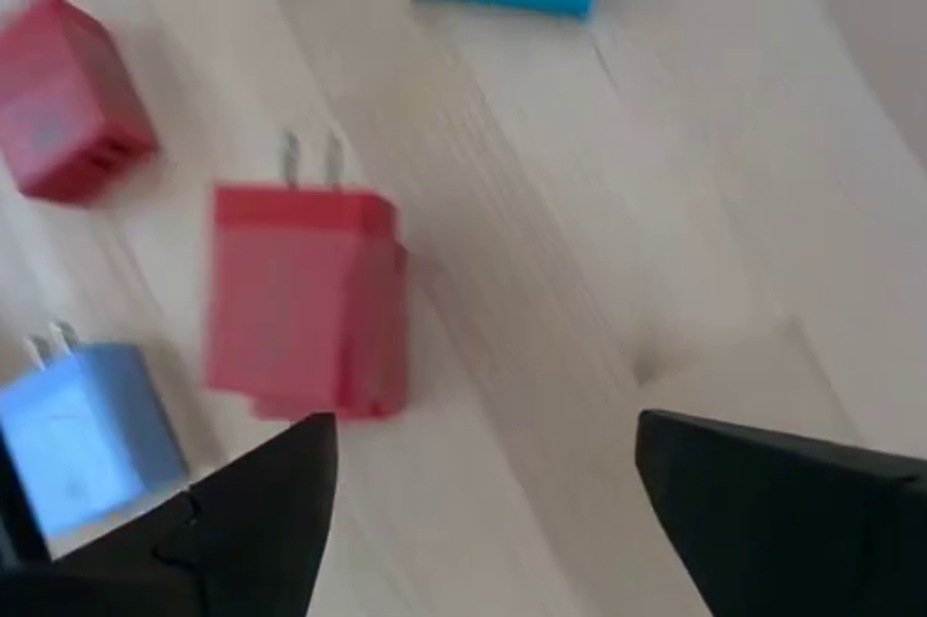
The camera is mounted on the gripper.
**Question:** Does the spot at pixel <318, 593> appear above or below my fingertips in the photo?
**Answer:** The spot at pixel <318, 593> appears below the fingertips in the photo.

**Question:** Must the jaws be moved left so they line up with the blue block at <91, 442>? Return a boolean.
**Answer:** true

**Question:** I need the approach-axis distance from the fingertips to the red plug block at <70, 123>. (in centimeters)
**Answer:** I'd say 12.2 cm.

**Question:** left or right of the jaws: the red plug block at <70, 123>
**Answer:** Left, I think.

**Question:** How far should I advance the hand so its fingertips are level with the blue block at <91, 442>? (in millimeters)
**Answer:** About 83 mm, forward only.

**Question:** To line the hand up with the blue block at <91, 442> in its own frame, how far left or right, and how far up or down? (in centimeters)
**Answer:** Move the gripper 12.7 cm to the left and 5.0 cm down.

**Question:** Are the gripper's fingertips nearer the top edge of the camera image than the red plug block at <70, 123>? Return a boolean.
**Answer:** False.

